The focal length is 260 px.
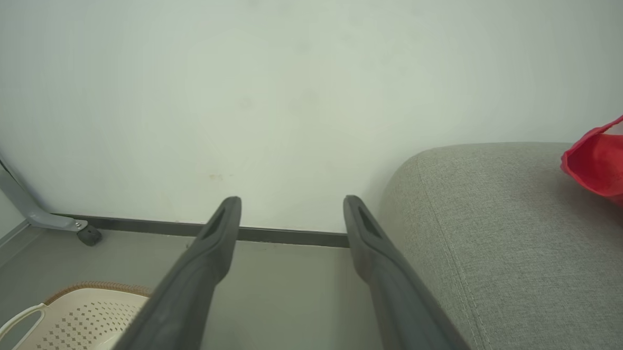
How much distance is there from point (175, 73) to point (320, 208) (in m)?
0.41

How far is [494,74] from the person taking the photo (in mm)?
418

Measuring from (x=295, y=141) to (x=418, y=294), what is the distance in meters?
0.48

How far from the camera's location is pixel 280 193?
2.001ft

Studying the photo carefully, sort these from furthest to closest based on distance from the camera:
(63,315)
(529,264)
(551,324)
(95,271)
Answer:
(95,271) > (63,315) > (529,264) > (551,324)

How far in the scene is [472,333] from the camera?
0.19m

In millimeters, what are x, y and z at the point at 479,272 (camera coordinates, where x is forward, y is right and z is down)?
(223, 148, 86)

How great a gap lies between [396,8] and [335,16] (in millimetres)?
88

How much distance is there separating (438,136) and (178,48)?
1.618ft

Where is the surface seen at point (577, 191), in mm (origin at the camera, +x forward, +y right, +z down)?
(267, 280, 17)

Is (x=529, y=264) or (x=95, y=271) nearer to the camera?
(x=529, y=264)

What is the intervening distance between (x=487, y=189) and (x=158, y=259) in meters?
0.75

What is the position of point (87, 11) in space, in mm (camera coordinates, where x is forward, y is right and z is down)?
(449, -395, -290)

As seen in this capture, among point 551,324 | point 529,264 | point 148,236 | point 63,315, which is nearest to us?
point 551,324

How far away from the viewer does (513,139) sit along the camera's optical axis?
46.6 cm

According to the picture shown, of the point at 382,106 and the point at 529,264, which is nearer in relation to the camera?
the point at 529,264

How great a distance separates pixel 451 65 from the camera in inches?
16.58

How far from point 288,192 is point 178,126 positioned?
0.28 metres

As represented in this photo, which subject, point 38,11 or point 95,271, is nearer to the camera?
point 38,11

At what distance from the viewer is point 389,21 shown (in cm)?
40.2

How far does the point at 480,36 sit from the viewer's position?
1.293ft

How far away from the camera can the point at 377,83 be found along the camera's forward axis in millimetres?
451

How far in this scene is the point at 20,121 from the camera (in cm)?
59.4
